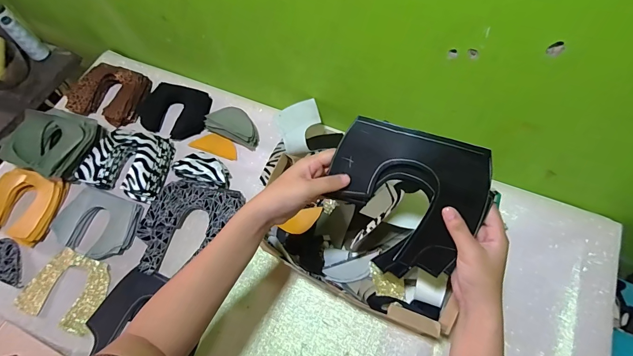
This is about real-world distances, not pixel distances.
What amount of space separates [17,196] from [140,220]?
27.6cm

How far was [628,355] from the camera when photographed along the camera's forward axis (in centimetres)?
63.2

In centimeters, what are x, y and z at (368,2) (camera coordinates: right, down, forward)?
(7.1, -23.8, 45.3)

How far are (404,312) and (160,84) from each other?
0.71 m

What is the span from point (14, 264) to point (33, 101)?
42.2 cm

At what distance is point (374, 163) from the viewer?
1.223 ft

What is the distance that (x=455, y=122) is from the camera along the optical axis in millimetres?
561

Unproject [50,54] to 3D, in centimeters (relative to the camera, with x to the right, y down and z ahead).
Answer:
(-69.2, -32.0, 84.3)

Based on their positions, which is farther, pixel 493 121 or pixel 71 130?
pixel 71 130

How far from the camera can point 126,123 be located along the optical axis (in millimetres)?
747

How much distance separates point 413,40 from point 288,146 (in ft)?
0.90

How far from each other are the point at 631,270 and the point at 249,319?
770 millimetres

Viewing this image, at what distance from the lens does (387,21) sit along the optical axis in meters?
0.47

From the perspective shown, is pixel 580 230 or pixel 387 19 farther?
pixel 580 230

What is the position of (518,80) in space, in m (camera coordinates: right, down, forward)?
(0.273, -0.131, 0.455)

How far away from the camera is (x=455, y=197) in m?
0.37

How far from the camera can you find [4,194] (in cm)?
65.7

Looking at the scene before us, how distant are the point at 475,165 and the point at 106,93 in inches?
32.07

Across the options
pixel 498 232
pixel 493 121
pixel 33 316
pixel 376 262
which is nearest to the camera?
pixel 498 232

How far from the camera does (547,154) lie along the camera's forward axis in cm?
54.3

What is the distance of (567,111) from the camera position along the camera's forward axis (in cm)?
46.7

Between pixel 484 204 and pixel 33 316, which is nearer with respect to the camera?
pixel 484 204

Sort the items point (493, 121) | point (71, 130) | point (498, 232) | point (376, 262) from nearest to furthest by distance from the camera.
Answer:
point (498, 232) < point (376, 262) < point (493, 121) < point (71, 130)
